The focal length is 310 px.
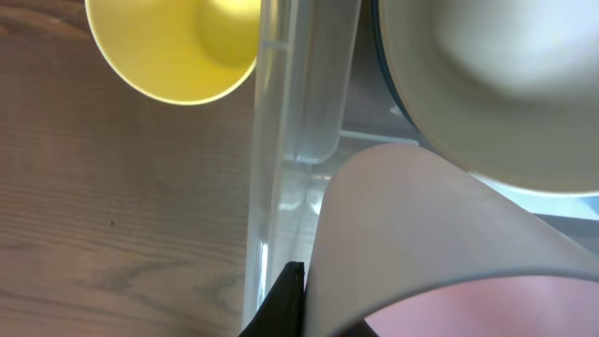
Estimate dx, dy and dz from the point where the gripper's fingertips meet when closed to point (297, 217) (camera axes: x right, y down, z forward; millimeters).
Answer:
(-3, 6, 154)

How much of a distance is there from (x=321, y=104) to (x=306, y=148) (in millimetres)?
34

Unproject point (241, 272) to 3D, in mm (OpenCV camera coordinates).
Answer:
(-54, 94, 274)

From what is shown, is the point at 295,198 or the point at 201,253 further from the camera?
the point at 201,253

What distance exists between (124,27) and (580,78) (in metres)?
0.247

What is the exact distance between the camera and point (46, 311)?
0.305m

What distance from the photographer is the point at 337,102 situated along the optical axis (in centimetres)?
21.4

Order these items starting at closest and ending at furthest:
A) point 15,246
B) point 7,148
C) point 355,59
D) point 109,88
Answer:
point 355,59, point 109,88, point 7,148, point 15,246

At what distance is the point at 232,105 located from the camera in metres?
0.224

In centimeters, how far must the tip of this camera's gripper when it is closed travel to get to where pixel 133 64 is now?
12.1

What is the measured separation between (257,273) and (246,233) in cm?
4.2

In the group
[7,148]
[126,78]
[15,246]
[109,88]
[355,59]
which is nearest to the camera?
[126,78]

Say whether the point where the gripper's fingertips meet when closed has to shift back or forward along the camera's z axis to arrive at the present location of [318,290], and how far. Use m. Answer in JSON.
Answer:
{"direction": "back", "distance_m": 0.024}

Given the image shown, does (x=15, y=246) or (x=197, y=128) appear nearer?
(x=197, y=128)

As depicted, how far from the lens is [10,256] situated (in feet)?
0.929

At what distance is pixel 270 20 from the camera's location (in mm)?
198

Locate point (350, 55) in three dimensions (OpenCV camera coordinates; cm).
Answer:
(3.2, -7.6, 20.3)

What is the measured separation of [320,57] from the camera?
0.668ft

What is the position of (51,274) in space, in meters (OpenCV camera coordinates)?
(-0.241, 0.101, 0.288)

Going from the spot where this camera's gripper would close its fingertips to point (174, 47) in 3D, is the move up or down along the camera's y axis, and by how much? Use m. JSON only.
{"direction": "up", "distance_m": 0.102}

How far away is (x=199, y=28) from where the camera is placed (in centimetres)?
20.0

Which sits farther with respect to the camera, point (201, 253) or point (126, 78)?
point (201, 253)

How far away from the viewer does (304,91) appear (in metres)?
0.212

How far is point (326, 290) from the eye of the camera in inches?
2.83

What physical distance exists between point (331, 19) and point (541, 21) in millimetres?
120

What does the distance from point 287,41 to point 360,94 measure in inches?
2.40

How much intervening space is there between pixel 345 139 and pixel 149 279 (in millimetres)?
224
